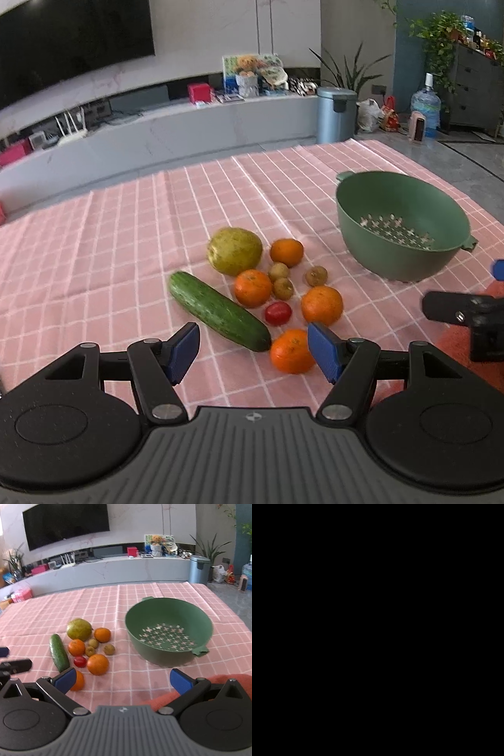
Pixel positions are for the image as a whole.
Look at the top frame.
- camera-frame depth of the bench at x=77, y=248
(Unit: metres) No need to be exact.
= 0.44
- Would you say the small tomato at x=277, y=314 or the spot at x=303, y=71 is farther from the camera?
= spot at x=303, y=71
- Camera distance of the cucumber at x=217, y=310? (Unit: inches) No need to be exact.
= 11
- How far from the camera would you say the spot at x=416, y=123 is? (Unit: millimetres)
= 1764
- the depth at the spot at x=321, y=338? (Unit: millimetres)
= 115
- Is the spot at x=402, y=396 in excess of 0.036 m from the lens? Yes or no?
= Yes.
